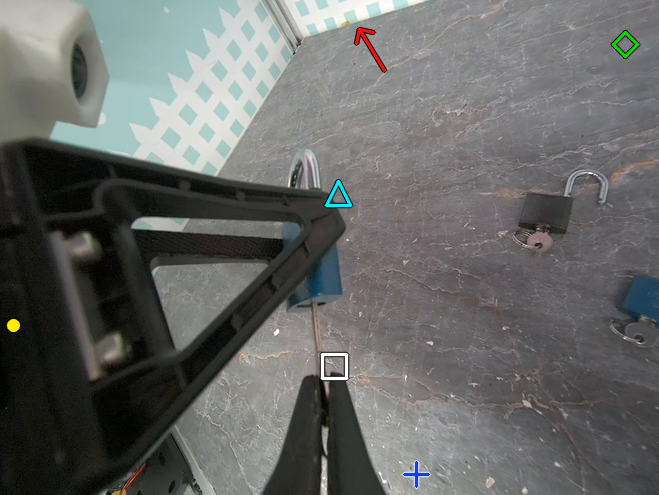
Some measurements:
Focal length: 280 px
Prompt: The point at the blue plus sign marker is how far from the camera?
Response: 21.3 centimetres

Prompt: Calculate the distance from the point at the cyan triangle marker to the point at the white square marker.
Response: 20.4 centimetres

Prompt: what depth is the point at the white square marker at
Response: 27.8 centimetres

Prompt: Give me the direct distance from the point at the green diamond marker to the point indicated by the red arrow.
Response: 41.7 centimetres

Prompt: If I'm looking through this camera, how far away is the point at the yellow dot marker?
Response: 4.5 centimetres

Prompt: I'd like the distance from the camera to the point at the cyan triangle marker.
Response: 37.4 centimetres

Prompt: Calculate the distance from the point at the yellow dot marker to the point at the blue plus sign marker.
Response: 25.0 centimetres

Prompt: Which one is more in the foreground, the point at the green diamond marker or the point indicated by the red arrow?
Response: the point at the green diamond marker

